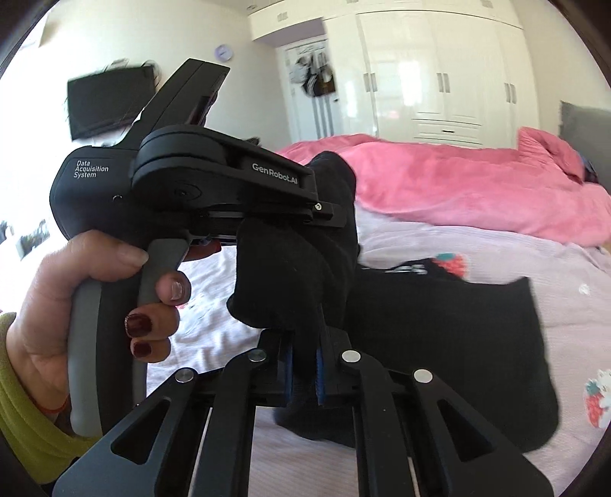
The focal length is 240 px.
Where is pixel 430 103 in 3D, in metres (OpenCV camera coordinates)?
(1.321, -1.538, 1.813)

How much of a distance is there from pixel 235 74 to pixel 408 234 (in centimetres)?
283.9

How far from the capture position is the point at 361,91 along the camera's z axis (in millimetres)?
2077

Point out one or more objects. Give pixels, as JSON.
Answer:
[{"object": "yellow-green sleeve", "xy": [23, 421]}]

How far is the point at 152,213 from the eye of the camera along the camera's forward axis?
75 millimetres

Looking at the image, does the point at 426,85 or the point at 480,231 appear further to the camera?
the point at 426,85

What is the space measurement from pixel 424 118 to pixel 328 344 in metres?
2.662

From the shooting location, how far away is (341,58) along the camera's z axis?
1922mm

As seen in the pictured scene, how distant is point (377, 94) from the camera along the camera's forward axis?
2023 millimetres

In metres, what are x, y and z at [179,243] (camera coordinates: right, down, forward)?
(-0.058, -0.004, 0.099)

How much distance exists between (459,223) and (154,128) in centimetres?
45.9

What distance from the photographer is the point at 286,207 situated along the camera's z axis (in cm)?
10.1

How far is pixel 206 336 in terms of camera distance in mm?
262

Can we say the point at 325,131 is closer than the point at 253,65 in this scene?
No

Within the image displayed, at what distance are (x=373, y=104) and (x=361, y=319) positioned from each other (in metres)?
2.597

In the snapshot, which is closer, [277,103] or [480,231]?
[480,231]

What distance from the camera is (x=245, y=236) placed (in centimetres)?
9.9

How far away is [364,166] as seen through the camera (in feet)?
1.796
